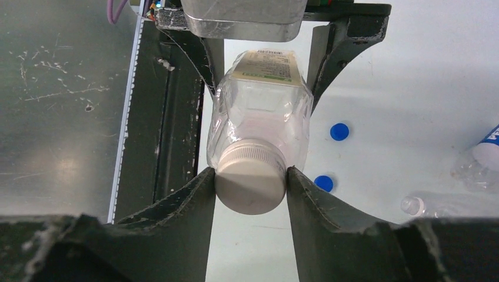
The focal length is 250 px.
**Question:** Suppose the lens is sharp at the distance of the blue cap at x=340, y=131. Is the white cap at x=250, y=176 blurry from being behind the focus or in front of the focus?
(A) behind the focus
(B) in front of the focus
**Answer:** (B) in front of the focus

**Question:** If a point cloud filter discards everything beyond a cutoff distance, which of the blue cap at x=340, y=131 or the bottle at x=262, y=99 could survive while the other is cut?
(A) the bottle
(B) the blue cap
**Answer:** (A) the bottle

**Question:** If the image is read out row by row starting from the top, is the blue cap at x=340, y=131 reached after the white cap at x=250, y=176?
(A) yes
(B) no
**Answer:** (B) no

**Question:** Which side of the blue cap at x=340, y=131 would you tap to send it away from the middle of the picture, right or left?
(A) right
(B) left
**Answer:** (B) left

**Question:** If this photo were rotated 180 degrees, would the blue cap at x=340, y=131 end up to the right or left of the white cap at x=250, y=176?
(A) left
(B) right
**Answer:** (A) left

